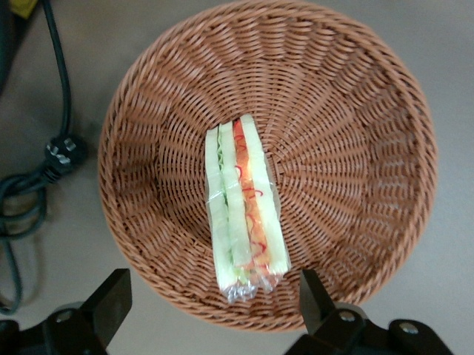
Q1. How far must the end effector move forward until its tips are level with the basket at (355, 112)?
[a] 0.218 m
[b] 0.132 m
[c] 0.080 m
[d] 0.049 m
A1. [b]

Q2. How far must the end effector move forward until its tips are level with the sandwich?
[a] 0.051 m
[b] 0.036 m
[c] 0.072 m
A2. [a]

Q3. In camera terms, does the TCP go up or down to point at the basket?
[a] up
[b] down
A3. [a]

Q4. What horizontal-and-vertical displacement aligns the gripper with the sandwich?
[a] right: 0.016 m, down: 0.023 m
[b] right: 0.016 m, up: 0.023 m
A4. [b]

Q5. Which side of the fingers is the basket on, and how far over?
[a] right: 0.127 m
[b] left: 0.127 m
A5. [a]

